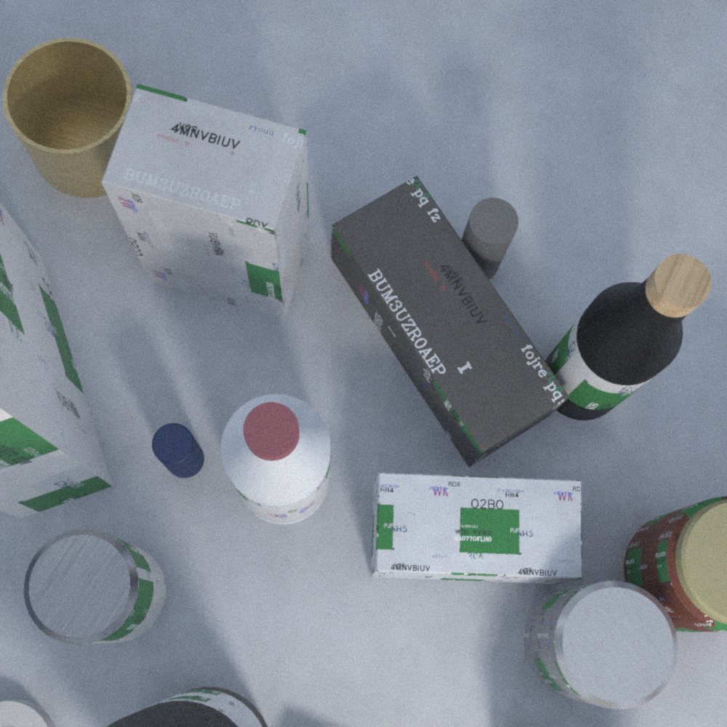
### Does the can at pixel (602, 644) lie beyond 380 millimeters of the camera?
yes

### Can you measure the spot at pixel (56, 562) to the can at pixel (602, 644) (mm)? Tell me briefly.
Straight line: 323 millimeters.

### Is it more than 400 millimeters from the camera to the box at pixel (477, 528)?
yes

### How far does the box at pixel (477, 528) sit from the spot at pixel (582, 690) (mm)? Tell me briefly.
Somewhere around 115 millimeters.

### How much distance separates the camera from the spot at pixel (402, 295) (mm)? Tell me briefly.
Its depth is about 733 millimeters.

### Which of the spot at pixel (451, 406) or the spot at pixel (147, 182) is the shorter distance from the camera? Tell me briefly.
the spot at pixel (147, 182)

